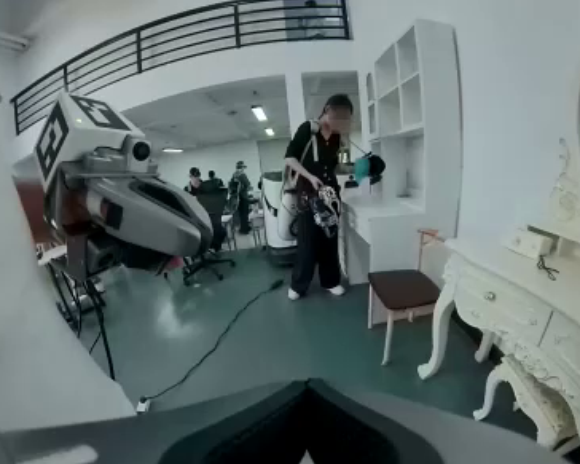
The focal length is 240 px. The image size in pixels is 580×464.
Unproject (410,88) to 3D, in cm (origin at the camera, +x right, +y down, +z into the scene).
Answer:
(74.6, -95.1, 136.3)

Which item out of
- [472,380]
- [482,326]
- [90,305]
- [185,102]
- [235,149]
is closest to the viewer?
[482,326]

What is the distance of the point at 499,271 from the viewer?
0.574 metres

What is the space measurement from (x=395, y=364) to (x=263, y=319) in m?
1.037

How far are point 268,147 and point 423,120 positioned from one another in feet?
11.278

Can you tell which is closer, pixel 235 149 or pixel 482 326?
pixel 482 326

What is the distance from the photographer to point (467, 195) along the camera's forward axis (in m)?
1.254

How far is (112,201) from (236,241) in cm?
351.7

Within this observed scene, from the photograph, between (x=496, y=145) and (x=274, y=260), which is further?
(x=274, y=260)

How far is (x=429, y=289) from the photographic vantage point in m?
1.152

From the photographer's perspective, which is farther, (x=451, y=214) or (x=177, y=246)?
(x=451, y=214)

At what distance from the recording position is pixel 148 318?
200.8 cm

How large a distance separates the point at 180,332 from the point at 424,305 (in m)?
1.775

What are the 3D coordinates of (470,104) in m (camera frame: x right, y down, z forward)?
(0.998, -0.767, 1.106)

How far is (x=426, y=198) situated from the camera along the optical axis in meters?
1.330

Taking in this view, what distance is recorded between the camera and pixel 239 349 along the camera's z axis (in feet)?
4.901

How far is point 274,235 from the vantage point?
7.989 ft

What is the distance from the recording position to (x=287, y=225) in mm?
1957

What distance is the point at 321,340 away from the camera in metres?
1.480

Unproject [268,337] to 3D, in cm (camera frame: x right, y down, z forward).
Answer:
(-16.1, 73.4, 158.8)

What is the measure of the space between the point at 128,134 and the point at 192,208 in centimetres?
9.7

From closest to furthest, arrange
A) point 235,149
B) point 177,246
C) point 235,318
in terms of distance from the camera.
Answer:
point 177,246, point 235,318, point 235,149

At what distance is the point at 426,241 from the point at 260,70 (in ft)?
9.523
